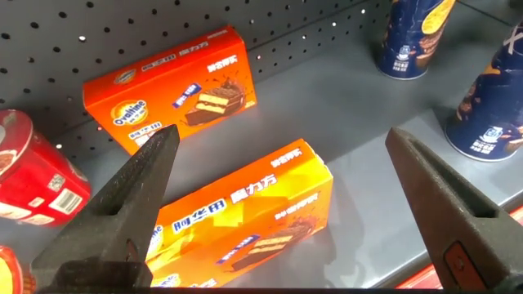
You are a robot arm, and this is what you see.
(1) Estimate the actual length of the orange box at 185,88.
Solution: It measures roughly 0.174 m.
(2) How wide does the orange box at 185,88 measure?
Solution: Around 0.104 m across.
